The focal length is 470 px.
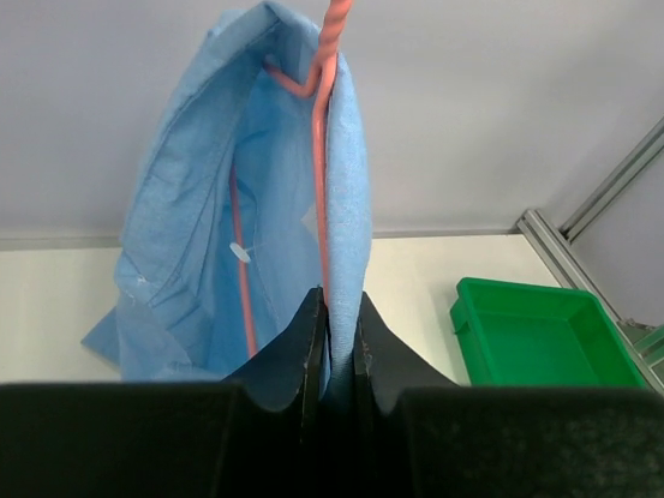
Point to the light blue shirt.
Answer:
[192,217]

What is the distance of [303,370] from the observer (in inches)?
3.28

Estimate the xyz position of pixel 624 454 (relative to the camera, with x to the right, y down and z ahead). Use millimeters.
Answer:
(20, 14, 30)

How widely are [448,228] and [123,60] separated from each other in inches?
22.44

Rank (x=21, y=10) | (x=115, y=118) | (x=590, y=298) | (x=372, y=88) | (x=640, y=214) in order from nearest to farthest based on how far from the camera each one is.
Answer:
(x=21, y=10), (x=115, y=118), (x=372, y=88), (x=590, y=298), (x=640, y=214)

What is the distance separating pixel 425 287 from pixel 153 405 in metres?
0.68

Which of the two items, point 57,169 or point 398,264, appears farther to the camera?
point 398,264

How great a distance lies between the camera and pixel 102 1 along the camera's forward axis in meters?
0.39

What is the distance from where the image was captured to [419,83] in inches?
21.75

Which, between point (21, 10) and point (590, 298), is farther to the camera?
point (590, 298)

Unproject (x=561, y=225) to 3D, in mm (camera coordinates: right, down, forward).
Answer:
(467, -49, 933)

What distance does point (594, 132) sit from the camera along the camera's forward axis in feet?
2.38

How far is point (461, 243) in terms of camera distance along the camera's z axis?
2.601ft

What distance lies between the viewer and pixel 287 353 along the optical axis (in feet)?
0.31

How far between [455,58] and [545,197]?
40.8cm

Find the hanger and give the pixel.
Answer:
(324,85)

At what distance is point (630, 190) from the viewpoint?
820mm

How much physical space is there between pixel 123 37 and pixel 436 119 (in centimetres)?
37.5

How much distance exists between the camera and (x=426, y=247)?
2.484 ft
